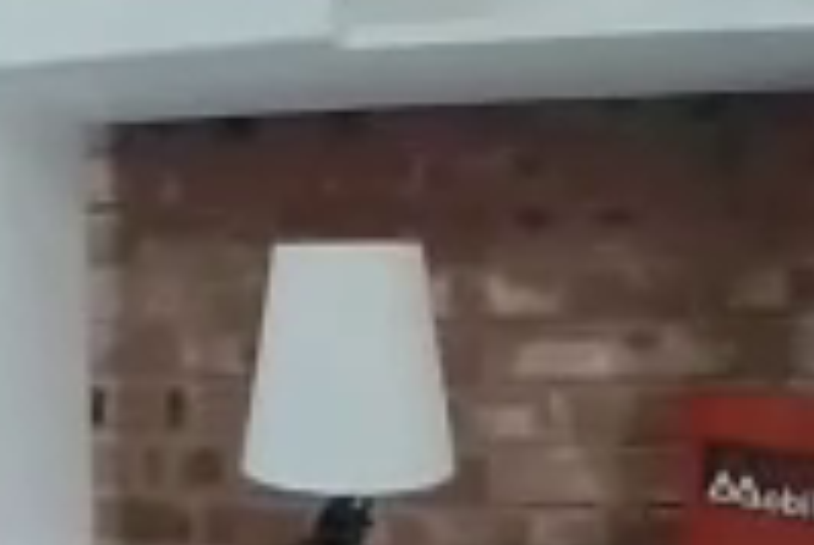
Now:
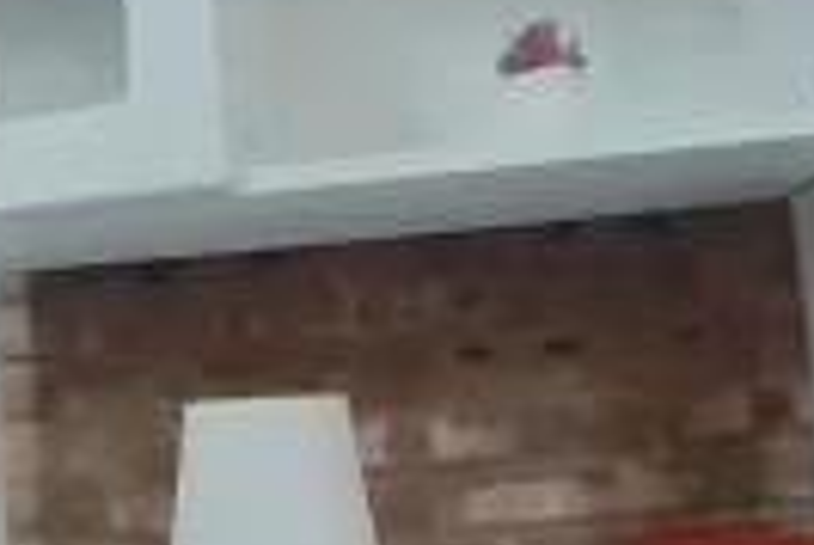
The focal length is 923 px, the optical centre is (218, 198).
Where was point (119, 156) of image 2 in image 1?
[228, 9]
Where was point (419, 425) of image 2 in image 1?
[478, 282]
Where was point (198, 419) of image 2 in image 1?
[285, 261]
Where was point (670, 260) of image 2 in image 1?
[722, 141]
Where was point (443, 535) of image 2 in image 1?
[494, 386]
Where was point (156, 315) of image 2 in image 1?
[235, 169]
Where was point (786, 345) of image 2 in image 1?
out of view
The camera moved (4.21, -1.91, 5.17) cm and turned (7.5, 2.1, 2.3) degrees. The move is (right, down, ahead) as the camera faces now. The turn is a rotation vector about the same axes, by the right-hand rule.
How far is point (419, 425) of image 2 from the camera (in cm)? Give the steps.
In image 1: (478, 282)
Lens distortion: small
With the camera's turn undone = (478, 282) rotated by (-7.5, -2.1, -2.3) degrees = (452, 394)
Shift in x = 452 − 419 = 33 px
Pixels from centre = 452 − 218 = 234 px
Depth = (focal length × move right − pixels from centre × move ahead) / shift = (923 × 4.21 − 234 × 5.17) / 33 = (3885.83 − 1209.78) / 33 = 2676.05 / 33 = 81.1 cm
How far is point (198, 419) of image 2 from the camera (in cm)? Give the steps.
In image 1: (285, 261)
Lens distortion: small
With the camera's turn undone = (285, 261) rotated by (-7.5, -2.1, -2.3) degrees = (257, 382)
Shift in x = 257 − 198 = 59 px
Pixels from centre = 257 − 218 = 39 px
Depth = (focal length × move right − pixels from centre × move ahead) / shift = (923 × 4.21 − 39 × 5.17) / 59 = (3885.83 − 201.63) / 59 = 3684.2 / 59 = 62.4 cm
